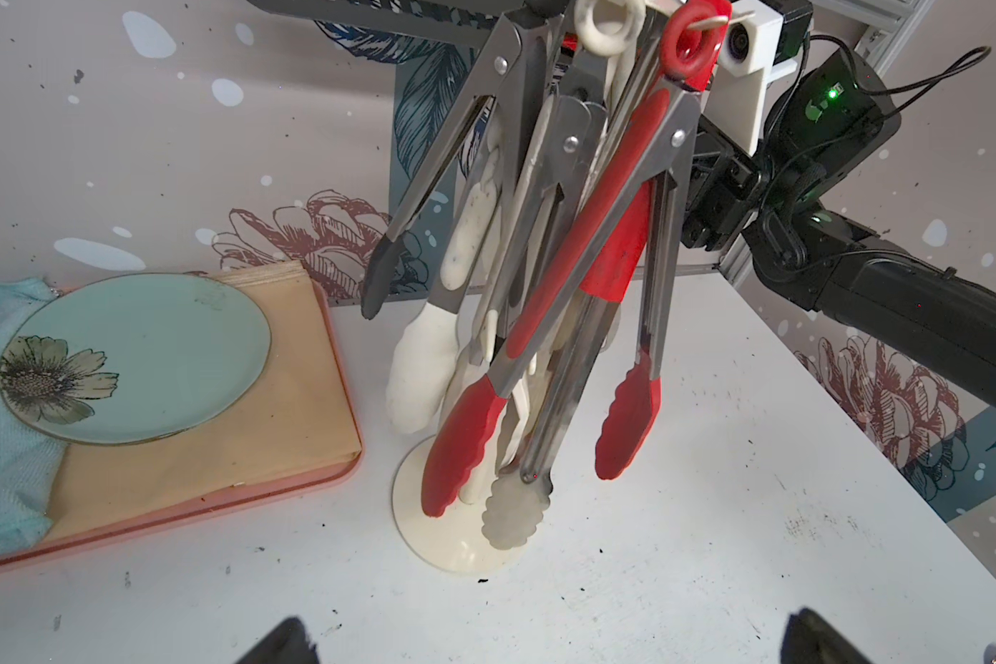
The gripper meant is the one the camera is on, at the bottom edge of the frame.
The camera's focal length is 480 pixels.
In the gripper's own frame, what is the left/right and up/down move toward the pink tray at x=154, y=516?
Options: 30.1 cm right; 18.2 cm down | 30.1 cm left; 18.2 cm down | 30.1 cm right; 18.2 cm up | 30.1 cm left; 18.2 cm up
30.1 cm left; 18.2 cm down

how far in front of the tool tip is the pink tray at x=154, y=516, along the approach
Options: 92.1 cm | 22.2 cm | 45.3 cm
22.2 cm

